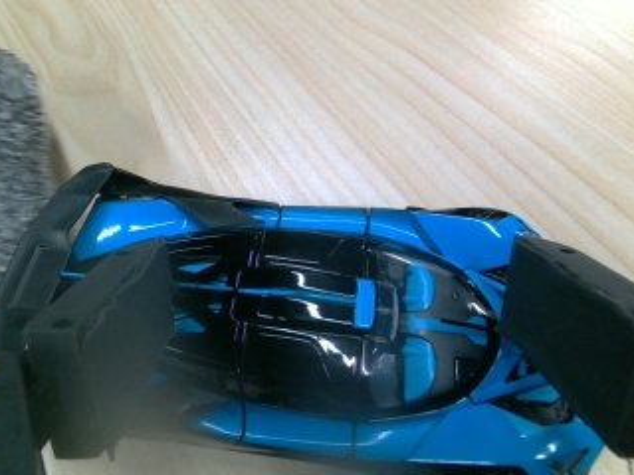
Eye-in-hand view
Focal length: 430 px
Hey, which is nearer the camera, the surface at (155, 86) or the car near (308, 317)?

car near (308, 317)

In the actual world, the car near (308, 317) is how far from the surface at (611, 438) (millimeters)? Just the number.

54

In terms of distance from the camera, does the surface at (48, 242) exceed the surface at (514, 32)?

No.

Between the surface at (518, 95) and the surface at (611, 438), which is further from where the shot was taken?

surface at (518, 95)

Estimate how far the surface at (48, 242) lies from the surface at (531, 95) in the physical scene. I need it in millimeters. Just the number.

173

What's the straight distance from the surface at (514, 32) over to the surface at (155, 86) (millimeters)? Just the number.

155

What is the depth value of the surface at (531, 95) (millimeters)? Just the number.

169

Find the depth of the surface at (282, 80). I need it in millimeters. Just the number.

179

